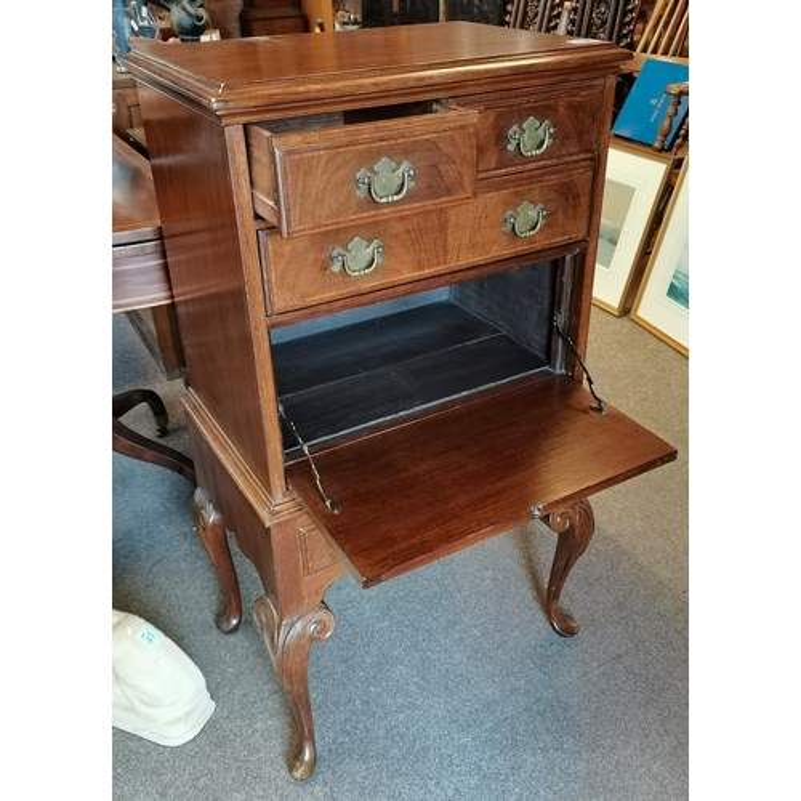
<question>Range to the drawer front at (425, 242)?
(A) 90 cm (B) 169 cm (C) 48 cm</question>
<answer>(B) 169 cm</answer>
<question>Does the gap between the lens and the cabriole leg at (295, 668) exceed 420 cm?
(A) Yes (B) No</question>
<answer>(B) No</answer>
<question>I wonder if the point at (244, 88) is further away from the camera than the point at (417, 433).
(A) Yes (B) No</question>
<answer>(B) No</answer>
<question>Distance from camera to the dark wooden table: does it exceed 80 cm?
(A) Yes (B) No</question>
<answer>(A) Yes</answer>
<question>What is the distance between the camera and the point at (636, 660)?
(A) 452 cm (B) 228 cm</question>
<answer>(B) 228 cm</answer>
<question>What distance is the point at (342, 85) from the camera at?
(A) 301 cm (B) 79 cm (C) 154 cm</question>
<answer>(C) 154 cm</answer>
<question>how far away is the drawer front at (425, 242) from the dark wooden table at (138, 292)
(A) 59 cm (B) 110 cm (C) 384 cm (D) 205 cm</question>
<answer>(A) 59 cm</answer>
